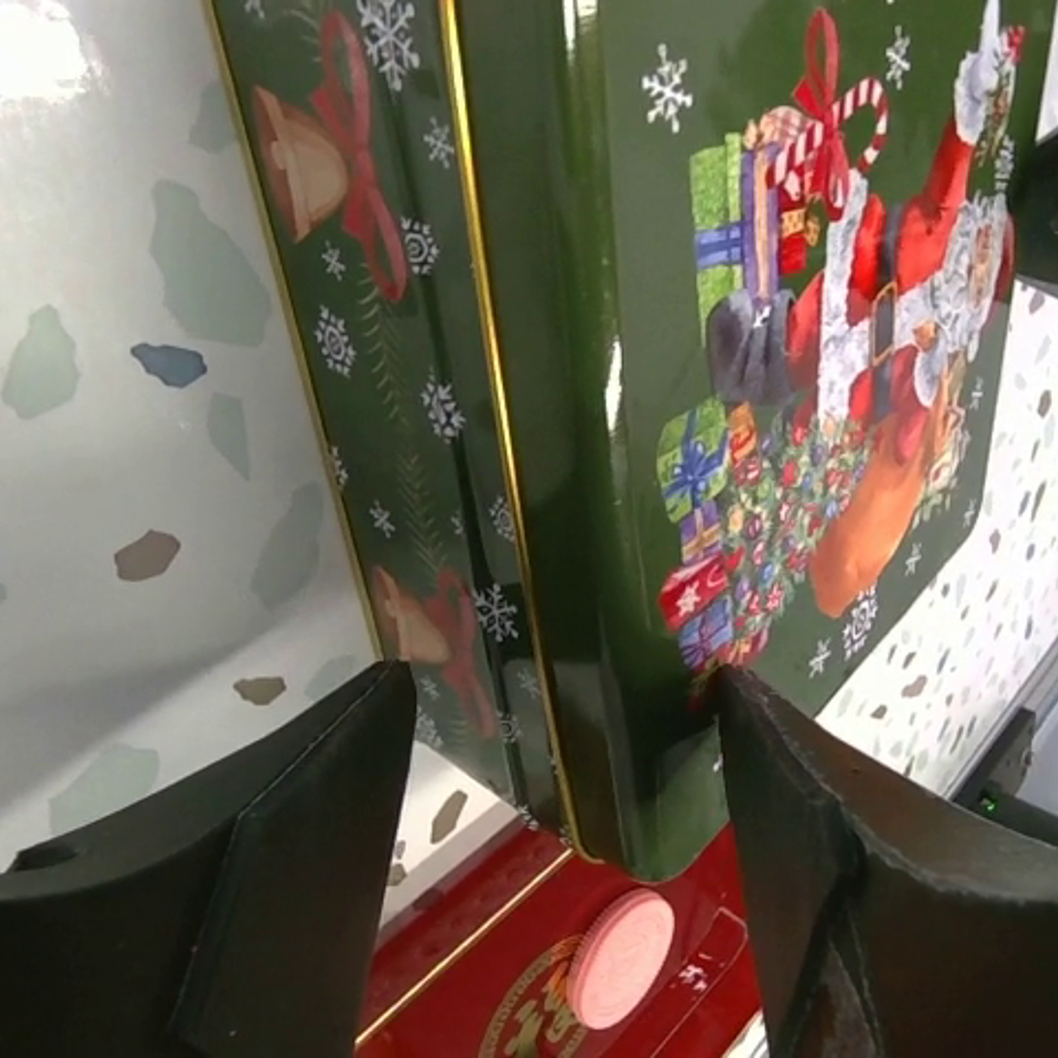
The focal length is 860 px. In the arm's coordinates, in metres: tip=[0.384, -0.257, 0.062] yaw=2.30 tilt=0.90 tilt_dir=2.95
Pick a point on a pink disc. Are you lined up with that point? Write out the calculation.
Pink disc: at (618, 964)
Spot straight below the gripper: (561, 678)
Gap right in the picture: about 0.064 m
Gap up in the picture: about -0.144 m
Picture right, in the arm's axes = (cos(yaw), sin(yaw)) = (cos(2.30), sin(2.30)) = (-0.666, 0.746)
Picture up, in the arm's axes = (-sin(yaw), cos(yaw)) = (-0.746, -0.666)
Move = gap right * picture right + gap up * picture up = 0.064 * (-0.666, 0.746) + (-0.144) * (-0.746, -0.666) = (0.065, 0.144) m
Target = tip + move = (0.384, -0.257) + (0.065, 0.144) = (0.449, -0.113) m
Distance to move = sqrt(0.065^2 + 0.144^2) = 0.158 m
Lined up (within 0.02 m)? 0.158 >= 0.02, so no
